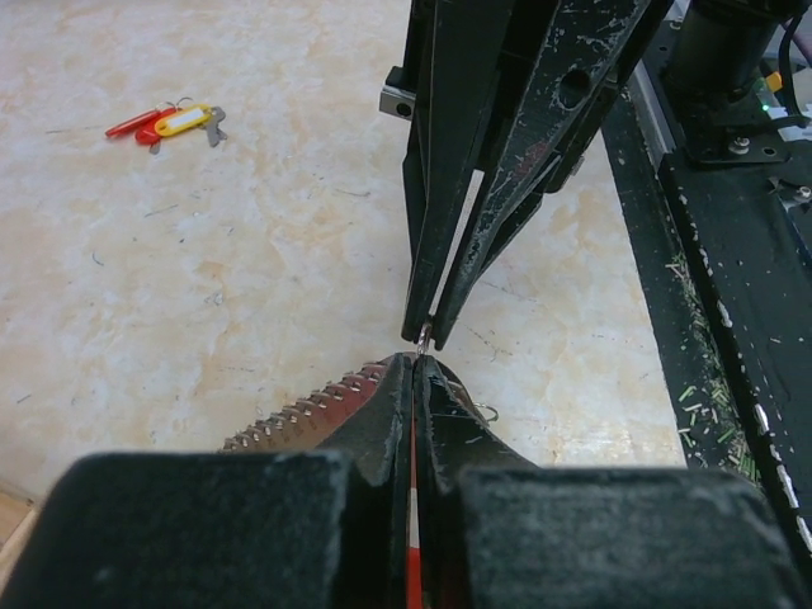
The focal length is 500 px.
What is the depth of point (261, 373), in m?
0.282
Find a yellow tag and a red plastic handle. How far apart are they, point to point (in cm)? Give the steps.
Yellow tag: at (170, 126), depth ≈ 41.0 cm
Red plastic handle: at (133, 123), depth ≈ 41.5 cm
Offset in the image plane ≈ 3.4 cm
Depth offset = 41.5 - 41.0 = 0.5 cm
Total distance = √(offset in the image plane² + depth offset²) = √(3.4² + 0.5²) = 3.4 cm
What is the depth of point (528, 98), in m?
0.125
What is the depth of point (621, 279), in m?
0.306
